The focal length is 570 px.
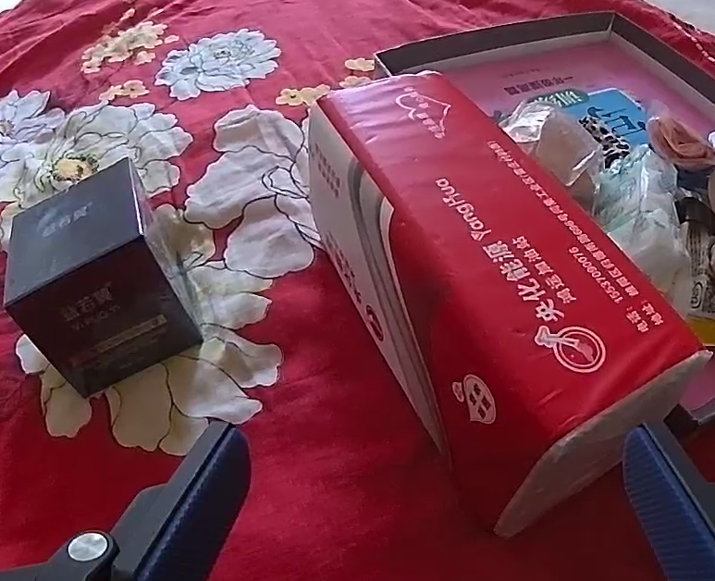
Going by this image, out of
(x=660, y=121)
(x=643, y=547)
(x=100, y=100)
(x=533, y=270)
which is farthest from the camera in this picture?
(x=100, y=100)

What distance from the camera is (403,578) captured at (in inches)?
7.65

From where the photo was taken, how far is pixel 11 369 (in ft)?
0.870

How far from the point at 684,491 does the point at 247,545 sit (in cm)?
17.1

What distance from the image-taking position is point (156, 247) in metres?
0.251

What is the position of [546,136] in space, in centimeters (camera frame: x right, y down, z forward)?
(8.4, -7.0, 24.1)

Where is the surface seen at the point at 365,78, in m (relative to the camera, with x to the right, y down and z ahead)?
(0.003, -0.156, 0.400)

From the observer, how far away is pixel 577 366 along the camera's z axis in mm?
150

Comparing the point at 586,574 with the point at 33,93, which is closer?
the point at 586,574

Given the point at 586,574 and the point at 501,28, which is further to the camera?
the point at 501,28

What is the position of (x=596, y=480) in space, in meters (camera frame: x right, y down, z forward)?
(0.096, 0.079, 0.209)

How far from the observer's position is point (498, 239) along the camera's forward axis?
0.182 m

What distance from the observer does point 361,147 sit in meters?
0.214

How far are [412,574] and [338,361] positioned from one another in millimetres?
101

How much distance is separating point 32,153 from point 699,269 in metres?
0.457

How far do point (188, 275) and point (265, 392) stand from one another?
8.7cm

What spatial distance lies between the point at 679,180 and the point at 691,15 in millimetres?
385

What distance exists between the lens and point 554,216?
7.44 inches

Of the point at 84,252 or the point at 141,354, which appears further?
the point at 141,354

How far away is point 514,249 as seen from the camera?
179mm

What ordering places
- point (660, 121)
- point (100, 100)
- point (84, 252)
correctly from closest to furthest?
point (84, 252) → point (660, 121) → point (100, 100)

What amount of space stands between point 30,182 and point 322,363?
10.32 inches

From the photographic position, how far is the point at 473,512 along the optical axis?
0.208 metres
